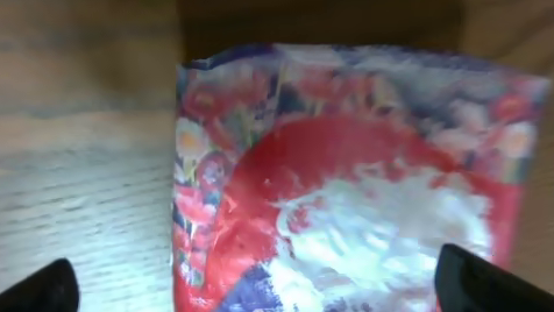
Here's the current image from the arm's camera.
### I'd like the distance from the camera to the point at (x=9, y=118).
Maybe 133 mm.

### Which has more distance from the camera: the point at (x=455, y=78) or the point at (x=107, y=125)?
The point at (x=107, y=125) is further.

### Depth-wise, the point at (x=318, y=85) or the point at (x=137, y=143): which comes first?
The point at (x=318, y=85), it seems.

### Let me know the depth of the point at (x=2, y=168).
Around 137 mm.

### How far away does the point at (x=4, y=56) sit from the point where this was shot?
127 mm or so.

